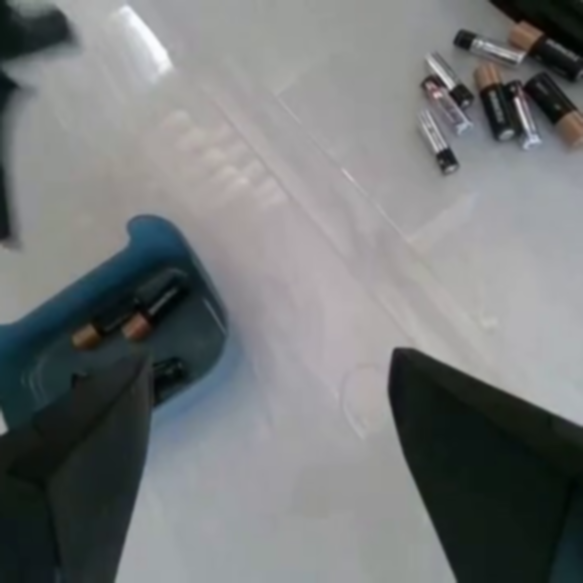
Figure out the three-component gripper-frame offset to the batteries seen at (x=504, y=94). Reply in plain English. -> Looks like 15.7 cm to the right, 5.5 cm up and 23.7 cm forward.
